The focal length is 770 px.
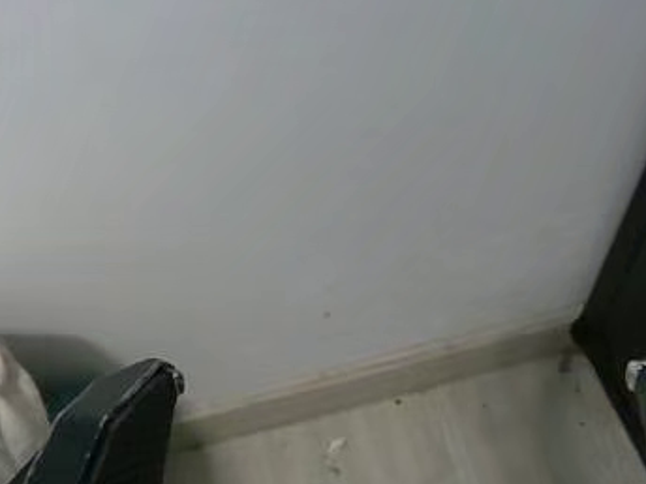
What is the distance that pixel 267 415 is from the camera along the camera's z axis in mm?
800

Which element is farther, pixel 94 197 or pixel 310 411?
pixel 310 411

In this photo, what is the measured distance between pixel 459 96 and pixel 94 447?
465 millimetres

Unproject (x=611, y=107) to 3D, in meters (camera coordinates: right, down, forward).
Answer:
(0.212, -0.098, 0.563)

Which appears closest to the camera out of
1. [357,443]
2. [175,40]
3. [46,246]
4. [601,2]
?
[175,40]

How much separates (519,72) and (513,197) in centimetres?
13.5

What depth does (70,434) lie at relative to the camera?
0.081m

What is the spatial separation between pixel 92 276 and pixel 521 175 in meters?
0.334

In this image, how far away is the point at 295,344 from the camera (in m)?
0.721

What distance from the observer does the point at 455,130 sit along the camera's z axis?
21.24 inches

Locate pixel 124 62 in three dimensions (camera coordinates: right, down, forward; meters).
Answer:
(-0.109, -0.098, 0.436)

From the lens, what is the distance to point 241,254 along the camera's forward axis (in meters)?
0.590

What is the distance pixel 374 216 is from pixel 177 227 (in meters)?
0.149

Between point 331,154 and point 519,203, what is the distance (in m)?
0.185

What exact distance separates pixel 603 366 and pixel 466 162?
338 millimetres

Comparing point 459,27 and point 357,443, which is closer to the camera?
point 459,27

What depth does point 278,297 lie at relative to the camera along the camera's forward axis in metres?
0.650

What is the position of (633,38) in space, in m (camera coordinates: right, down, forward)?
(0.208, -0.135, 0.515)

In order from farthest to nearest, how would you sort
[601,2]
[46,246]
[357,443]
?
[357,443] → [46,246] → [601,2]

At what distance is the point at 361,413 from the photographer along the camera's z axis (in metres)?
0.826

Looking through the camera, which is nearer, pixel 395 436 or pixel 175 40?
pixel 175 40

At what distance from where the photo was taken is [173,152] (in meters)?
0.495

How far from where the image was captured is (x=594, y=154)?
602mm
